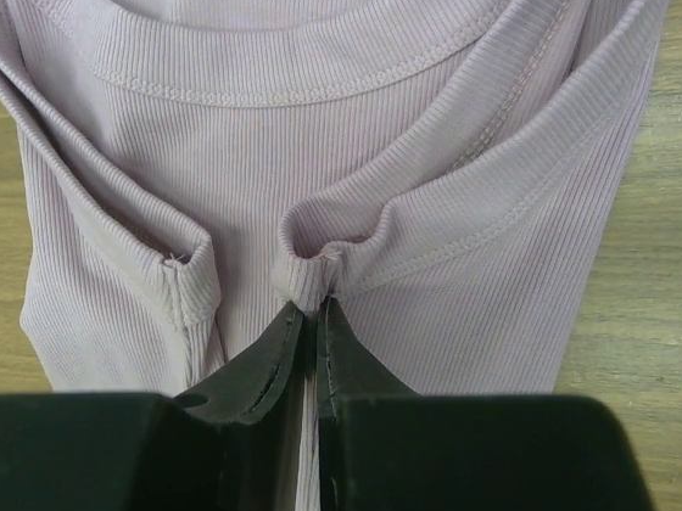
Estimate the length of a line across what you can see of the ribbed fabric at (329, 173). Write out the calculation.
Real size: about 20.6 cm
Opposite edges: (24, 173), (621, 173)
Apparent size = 621 - 24 = 597 px
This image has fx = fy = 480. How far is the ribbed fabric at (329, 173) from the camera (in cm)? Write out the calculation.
Distance from the camera = focal length * real size / apparent size = 480 * 20.6 / 597 = 16.6 cm
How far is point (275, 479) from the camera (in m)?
0.064
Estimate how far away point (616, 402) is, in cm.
14.9
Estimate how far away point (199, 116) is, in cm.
16.6
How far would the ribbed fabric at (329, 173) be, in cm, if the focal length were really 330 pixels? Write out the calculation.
Distance from the camera = focal length * real size / apparent size = 330 * 20.6 / 597 = 11.4 cm
